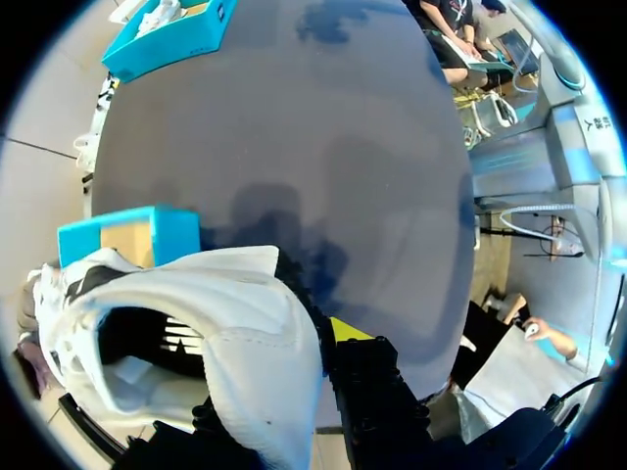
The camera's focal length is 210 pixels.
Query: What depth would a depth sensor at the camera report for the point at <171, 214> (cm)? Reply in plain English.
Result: 24 centimetres from the camera.
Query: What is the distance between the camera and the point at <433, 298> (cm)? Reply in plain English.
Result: That's 42 centimetres.
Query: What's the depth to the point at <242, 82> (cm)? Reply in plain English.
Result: The depth is 32 centimetres.
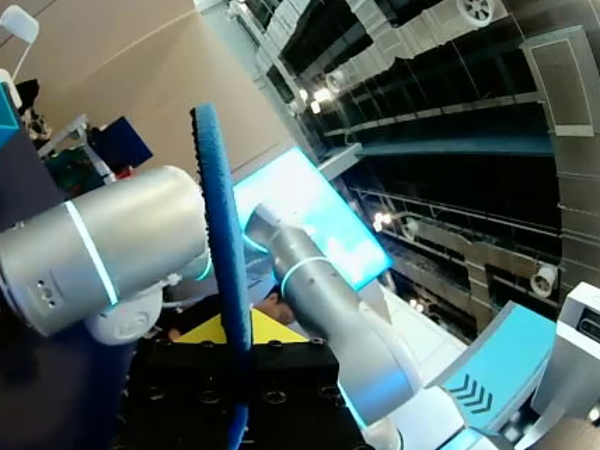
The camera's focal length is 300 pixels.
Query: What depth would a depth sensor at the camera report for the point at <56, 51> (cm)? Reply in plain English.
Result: 142 centimetres from the camera.
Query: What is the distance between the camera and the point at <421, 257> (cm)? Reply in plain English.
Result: That's 904 centimetres.
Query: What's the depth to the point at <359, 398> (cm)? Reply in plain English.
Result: The depth is 28 centimetres.
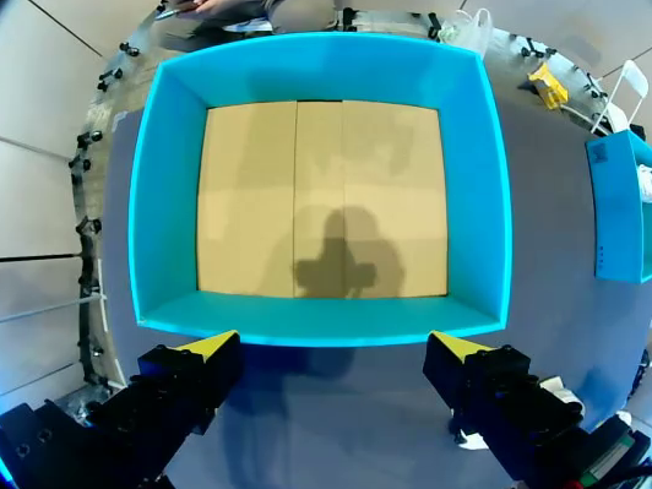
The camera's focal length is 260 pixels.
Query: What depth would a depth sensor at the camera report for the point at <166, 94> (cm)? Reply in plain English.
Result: 23 centimetres from the camera.
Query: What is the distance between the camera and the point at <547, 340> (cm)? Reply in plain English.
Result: That's 34 centimetres.
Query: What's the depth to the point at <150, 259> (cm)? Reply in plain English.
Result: The depth is 24 centimetres.
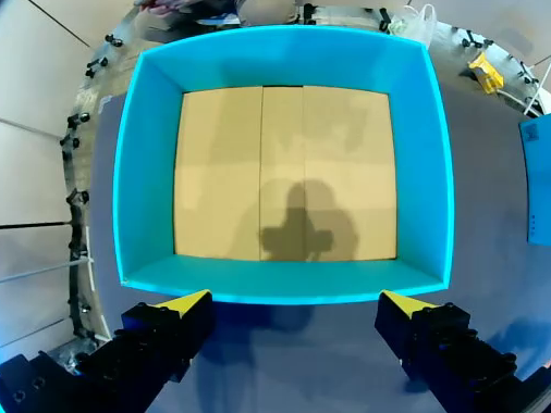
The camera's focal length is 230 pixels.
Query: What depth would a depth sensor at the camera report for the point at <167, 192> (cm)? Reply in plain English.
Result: 33 centimetres from the camera.
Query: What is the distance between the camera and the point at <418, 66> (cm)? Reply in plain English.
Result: That's 21 centimetres.
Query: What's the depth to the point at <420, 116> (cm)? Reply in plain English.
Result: The depth is 23 centimetres.
